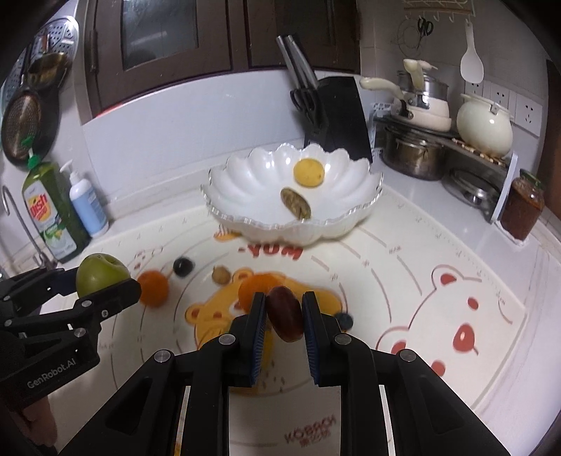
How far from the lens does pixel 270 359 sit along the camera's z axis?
0.600 ft

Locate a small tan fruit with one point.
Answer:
(221, 274)

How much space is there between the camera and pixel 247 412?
0.14m

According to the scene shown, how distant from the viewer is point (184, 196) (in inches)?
17.59

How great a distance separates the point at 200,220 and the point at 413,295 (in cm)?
35.4

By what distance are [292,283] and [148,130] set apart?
16.79 inches

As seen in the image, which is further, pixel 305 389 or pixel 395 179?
pixel 395 179

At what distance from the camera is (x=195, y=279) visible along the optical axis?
265 mm

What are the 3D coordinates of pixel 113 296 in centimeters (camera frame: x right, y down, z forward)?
(-10.7, 3.5, 10.2)

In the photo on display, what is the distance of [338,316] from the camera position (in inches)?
7.89

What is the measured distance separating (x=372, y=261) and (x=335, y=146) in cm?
28.2

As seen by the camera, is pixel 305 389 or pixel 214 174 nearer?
pixel 305 389

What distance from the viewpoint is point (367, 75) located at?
0.49 m

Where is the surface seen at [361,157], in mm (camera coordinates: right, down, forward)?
(191, -205, 481)

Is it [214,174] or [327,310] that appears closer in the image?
[327,310]

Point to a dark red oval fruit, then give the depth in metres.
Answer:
(286, 313), 0.111 metres

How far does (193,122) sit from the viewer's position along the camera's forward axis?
1.276 feet

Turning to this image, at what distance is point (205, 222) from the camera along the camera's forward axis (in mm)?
362

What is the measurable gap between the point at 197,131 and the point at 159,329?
0.40 metres

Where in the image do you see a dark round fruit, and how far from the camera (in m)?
[183,267], 0.258 m
